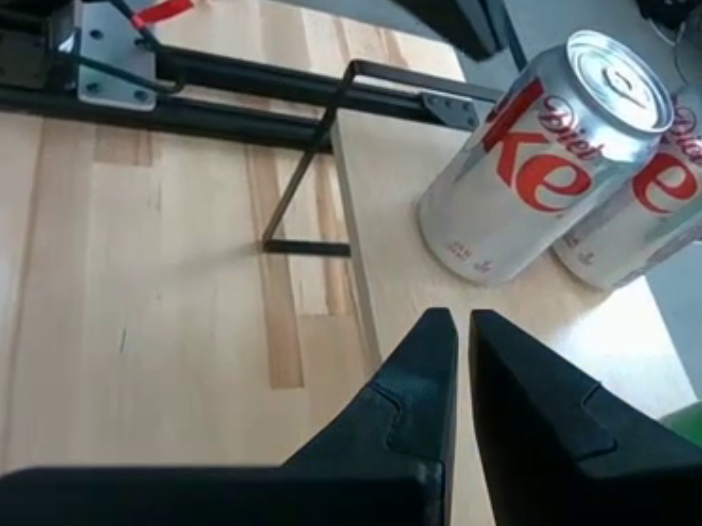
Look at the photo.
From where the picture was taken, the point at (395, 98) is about 55.5 cm away.
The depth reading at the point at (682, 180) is 26.9 cm.
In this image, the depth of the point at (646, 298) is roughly 35.8 cm.
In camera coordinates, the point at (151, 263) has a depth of 41.7 cm.
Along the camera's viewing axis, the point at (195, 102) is 47.4 cm out.
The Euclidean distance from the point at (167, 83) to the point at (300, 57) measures 13.9 cm.
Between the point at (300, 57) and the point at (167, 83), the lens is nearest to the point at (167, 83).
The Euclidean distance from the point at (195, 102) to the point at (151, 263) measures 13.5 cm.
